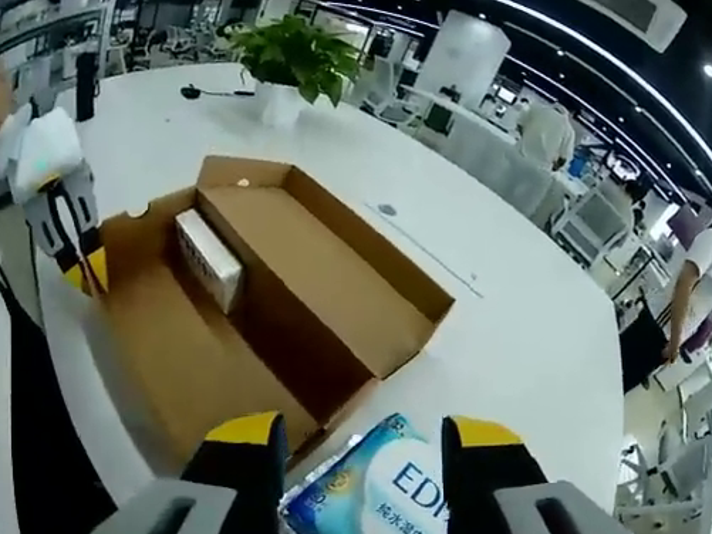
Estimate depth: the spot at (196, 51).
Options: 1996.4 centimeters | 621.7 centimeters | 347.0 centimeters | 1114.1 centimeters
Answer: 347.0 centimeters
The spot at (566, 144) or the spot at (108, 173): which one is farther away from the camera?
Options: the spot at (108, 173) | the spot at (566, 144)
Answer: the spot at (566, 144)
How far does the spot at (284, 53) lie from the point of view of this shot?
Options: 23.0 centimeters | 59.0 centimeters | 36.8 centimeters
Answer: 59.0 centimeters
Which one is closer to the lens, the spot at (455, 485) or the spot at (310, 344), in this image?
Options: the spot at (455, 485) | the spot at (310, 344)
Answer: the spot at (455, 485)
Estimate, in the real 3D scene, the distance from the spot at (455, 485) to the spot at (196, 335).
Options: 29.0 centimeters | 15.5 centimeters | 54.1 centimeters
Answer: 29.0 centimeters
Quick one: depth of the spot at (196, 335)?
Options: 3.2 centimeters | 13.6 centimeters | 6.6 centimeters | 28.0 centimeters
Answer: 28.0 centimeters
